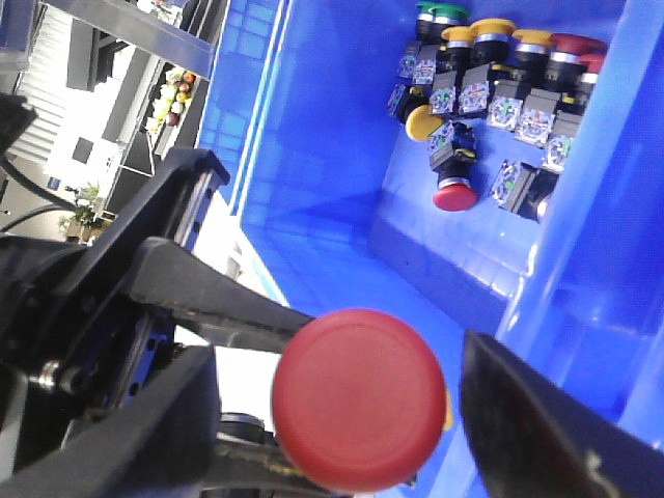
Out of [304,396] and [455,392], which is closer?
[304,396]

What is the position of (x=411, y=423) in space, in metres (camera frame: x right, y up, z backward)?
(0.015, -0.037, -0.102)

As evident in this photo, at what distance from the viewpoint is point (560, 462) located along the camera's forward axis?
71 mm

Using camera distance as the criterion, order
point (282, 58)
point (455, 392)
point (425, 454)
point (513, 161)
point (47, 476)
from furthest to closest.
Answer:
point (282, 58) > point (513, 161) > point (455, 392) > point (425, 454) > point (47, 476)

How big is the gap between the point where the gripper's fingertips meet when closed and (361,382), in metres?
0.012

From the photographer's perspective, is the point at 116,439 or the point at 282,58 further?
the point at 282,58

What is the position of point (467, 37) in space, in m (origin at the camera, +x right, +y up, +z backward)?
(0.112, 0.171, -0.436)

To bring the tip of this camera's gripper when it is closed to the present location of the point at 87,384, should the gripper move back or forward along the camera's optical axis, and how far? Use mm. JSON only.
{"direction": "forward", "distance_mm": 37}

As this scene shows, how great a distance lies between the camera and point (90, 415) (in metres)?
0.151

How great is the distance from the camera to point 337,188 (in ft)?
1.900

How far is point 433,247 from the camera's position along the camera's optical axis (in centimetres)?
49.1

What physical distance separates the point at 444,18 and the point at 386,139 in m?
0.142

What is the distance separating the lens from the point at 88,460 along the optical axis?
0.072 meters

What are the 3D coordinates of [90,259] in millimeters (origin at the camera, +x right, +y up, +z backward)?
(-78, -7, -164)

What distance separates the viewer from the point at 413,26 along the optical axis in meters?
0.550

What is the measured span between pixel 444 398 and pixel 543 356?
0.085m

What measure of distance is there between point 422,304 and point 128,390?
1.095 feet

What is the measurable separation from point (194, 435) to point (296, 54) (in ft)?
1.588

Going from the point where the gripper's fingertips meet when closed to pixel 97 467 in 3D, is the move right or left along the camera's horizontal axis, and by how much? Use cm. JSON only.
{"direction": "left", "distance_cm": 3.3}

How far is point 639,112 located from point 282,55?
0.416 meters

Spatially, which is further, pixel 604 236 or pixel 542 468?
pixel 604 236

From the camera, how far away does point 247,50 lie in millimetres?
804

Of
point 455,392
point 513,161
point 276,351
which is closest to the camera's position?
point 276,351

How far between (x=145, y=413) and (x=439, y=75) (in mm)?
440

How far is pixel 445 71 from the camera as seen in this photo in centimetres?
46.2

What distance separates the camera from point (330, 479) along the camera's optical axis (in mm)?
100

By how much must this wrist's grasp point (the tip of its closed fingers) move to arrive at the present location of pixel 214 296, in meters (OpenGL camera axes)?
(-0.040, 0.013, -0.048)
